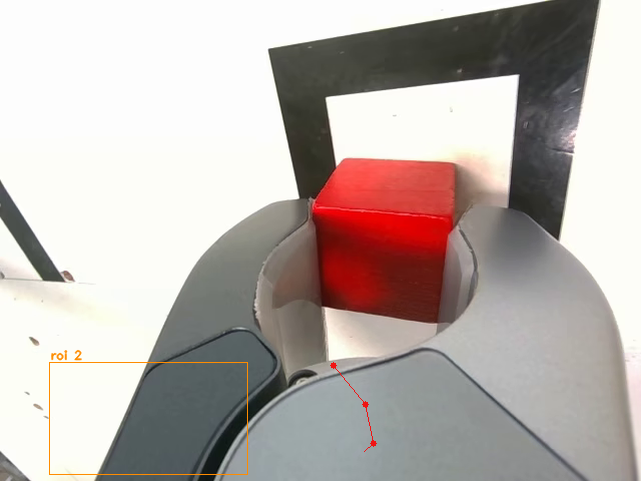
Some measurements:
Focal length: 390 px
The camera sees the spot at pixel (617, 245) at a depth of 5.3 in.
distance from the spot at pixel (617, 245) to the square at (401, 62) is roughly 3.9 in
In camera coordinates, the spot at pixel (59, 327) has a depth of 10.9 in.
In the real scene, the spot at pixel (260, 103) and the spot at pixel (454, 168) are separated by 2.9 in, point to point.
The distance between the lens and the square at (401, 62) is 4.9 in.
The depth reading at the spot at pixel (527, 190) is 5.3 in.
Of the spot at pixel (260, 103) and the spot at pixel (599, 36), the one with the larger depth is the spot at pixel (260, 103).
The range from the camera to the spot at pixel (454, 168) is 5.1 in.
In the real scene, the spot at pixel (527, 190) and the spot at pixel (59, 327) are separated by 12.0 in, point to point.
